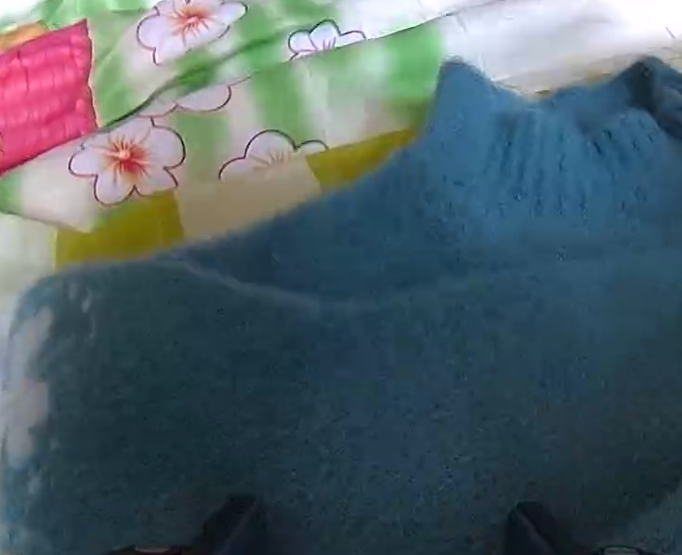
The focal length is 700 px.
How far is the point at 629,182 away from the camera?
0.235m

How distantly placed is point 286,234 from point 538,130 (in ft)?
0.330

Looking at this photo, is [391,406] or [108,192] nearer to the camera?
[391,406]

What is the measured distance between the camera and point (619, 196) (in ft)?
0.762

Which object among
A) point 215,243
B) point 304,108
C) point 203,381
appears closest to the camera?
point 203,381

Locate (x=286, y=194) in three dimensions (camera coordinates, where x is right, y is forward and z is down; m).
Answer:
(-0.021, 0.269, -0.032)

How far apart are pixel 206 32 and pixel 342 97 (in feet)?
0.306

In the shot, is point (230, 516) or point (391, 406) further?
point (391, 406)

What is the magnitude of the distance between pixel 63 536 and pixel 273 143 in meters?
0.201

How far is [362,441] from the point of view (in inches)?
5.94

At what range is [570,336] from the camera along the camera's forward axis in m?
0.180

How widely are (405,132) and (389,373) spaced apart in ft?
0.512

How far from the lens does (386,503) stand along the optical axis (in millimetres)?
142

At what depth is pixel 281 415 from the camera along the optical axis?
15.4 cm

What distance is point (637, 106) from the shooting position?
27.2 centimetres

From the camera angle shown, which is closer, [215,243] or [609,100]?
[215,243]

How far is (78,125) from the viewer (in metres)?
0.322

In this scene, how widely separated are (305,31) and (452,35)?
0.075 meters

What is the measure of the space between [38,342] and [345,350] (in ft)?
0.260

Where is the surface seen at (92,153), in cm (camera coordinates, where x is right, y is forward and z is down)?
(-11.0, 29.2, -5.6)

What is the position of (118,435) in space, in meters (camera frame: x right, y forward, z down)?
(-0.052, 0.152, 0.035)

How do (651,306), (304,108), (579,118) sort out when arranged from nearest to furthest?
(651,306) < (579,118) < (304,108)

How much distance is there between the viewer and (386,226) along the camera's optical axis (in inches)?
8.73
